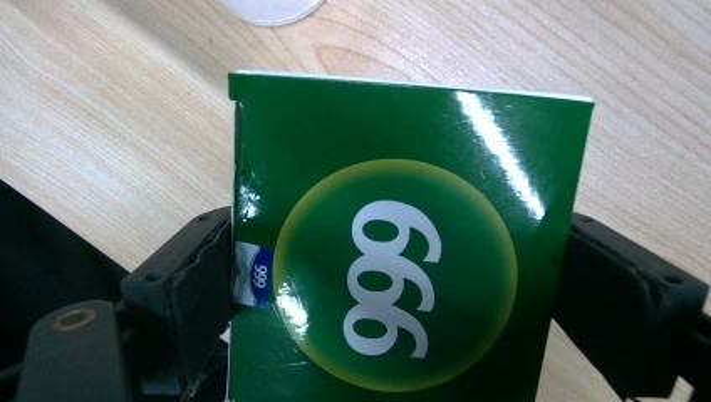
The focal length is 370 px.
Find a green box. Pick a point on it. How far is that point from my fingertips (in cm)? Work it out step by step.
Where the fingertips would meet: pixel (383, 222), depth ≈ 11.2 cm
Green box: pixel (406, 180), depth ≈ 7.0 cm
Forward = object depth - fingertip depth = 7.0 - 11.2 = -4.2 cm
Right of the fingertips ≈ 0.1 cm
Down from the fingertips ≈ -1.1 cm
Distance = √(forward² + right² + down²) = √((-4.2)² + 0.1² + (-1.1)²) = 4.3 cm
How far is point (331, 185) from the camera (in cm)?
7.2
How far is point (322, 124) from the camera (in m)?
0.070
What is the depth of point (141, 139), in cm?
15.9
